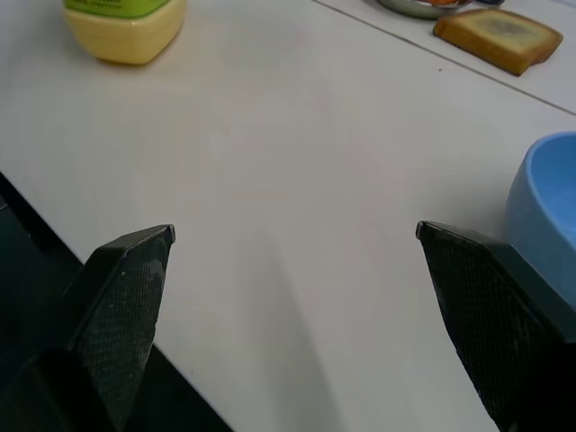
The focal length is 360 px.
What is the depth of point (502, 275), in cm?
6.6
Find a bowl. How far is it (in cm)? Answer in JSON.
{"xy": [541, 204], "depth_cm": 15.3}
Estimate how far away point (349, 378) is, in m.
0.153
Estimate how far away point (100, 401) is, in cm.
6.0
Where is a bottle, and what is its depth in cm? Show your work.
Pixel: (129, 31)
Edges: (73, 32), (176, 32)
Span in pixels = 176 - 73 = 103 px
Physical span ≈ 7.6 cm
Distance from the camera = focal length * physical span / span in pixels = 360 * 7.6 / 103 = 26.6 cm
